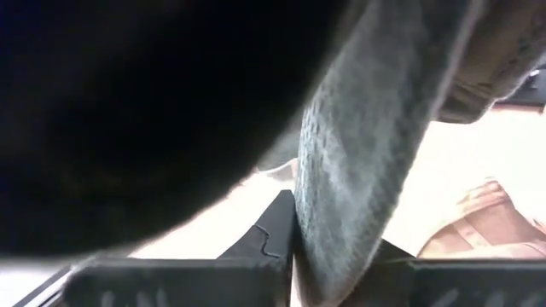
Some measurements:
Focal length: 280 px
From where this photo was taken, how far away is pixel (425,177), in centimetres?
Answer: 38.3 cm
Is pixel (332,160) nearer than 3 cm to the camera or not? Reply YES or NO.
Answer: NO
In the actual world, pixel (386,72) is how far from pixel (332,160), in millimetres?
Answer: 25 mm
